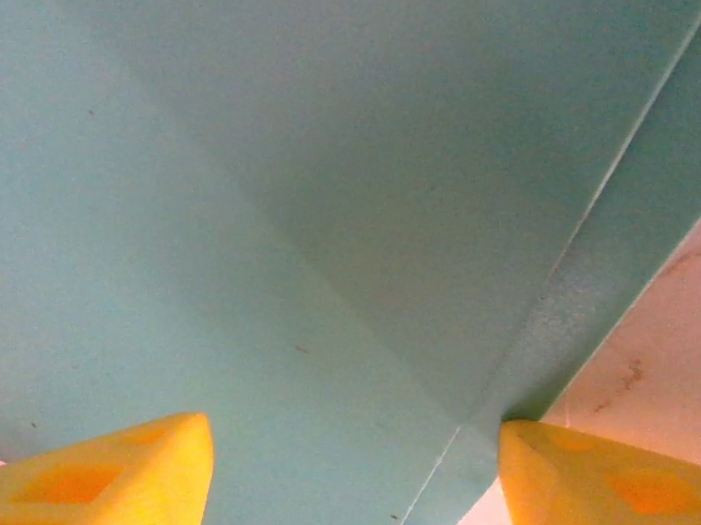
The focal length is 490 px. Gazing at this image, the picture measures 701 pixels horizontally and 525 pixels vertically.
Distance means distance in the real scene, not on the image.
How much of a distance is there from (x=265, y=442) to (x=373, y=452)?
3.4 cm

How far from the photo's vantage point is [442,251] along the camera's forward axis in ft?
0.239

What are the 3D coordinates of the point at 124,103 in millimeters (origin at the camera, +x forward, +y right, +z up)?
(83, -39, 27)

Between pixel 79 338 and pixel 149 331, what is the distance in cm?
3.2

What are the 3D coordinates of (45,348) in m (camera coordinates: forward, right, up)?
(0.151, -0.096, -0.027)

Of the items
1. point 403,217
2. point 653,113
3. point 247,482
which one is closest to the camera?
point 653,113

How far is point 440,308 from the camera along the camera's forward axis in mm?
79

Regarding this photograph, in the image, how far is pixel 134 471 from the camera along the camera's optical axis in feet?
0.223

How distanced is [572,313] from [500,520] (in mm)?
64

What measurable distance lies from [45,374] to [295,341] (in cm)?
11.2

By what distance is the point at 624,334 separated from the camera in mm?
67

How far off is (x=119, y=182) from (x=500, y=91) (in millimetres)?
75

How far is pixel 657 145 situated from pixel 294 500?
135 mm

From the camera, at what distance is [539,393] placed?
81 mm

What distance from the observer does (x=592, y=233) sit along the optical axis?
6.2 centimetres

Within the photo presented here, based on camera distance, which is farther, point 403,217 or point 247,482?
point 247,482

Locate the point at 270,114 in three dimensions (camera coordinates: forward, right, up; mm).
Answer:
(72, -12, 22)

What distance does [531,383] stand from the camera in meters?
0.080

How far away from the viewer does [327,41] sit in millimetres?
62

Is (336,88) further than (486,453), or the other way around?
(486,453)

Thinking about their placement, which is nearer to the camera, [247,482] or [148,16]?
[148,16]

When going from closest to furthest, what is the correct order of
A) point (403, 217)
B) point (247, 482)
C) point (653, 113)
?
1. point (653, 113)
2. point (403, 217)
3. point (247, 482)

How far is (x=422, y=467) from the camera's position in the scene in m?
0.108
